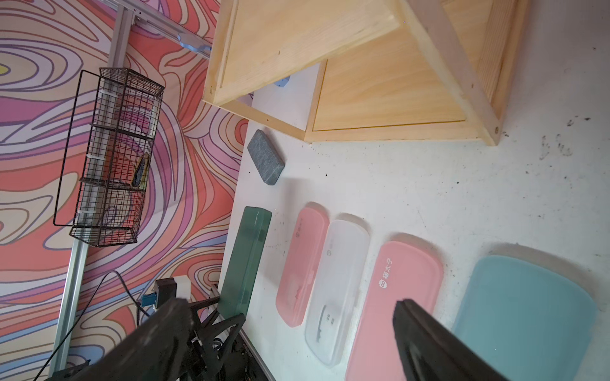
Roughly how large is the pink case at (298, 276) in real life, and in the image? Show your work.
Real size: about 21.9 cm
Opposite edges: (286, 323), (316, 210)
Size in pixels = sqrt((316 - 286)^2 + (323 - 210)^2) = 117 px
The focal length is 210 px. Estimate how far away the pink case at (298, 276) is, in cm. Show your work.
Distance = focal length * real size / size in pixels = 210 * 21.9 / 117 = 39.3 cm
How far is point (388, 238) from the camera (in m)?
0.308
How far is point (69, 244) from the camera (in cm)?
53.1
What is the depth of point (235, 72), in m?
0.283
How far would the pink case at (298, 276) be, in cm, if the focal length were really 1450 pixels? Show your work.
Distance = focal length * real size / size in pixels = 1450 * 21.9 / 117 = 271.4 cm
